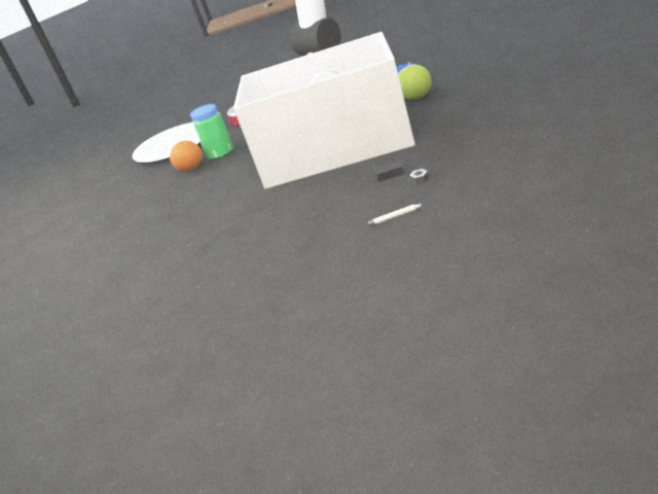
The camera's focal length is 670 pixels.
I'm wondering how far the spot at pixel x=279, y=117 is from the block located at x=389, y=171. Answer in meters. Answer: 0.23
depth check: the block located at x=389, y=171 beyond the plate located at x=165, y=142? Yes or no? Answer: No.
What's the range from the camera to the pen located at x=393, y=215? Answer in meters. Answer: 1.06
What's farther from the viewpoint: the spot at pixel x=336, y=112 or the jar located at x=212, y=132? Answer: jar located at x=212, y=132
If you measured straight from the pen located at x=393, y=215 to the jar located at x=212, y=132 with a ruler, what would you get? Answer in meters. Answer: 0.59
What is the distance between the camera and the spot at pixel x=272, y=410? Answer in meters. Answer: 0.77
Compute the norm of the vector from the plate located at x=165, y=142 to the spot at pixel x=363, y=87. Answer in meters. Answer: 0.70
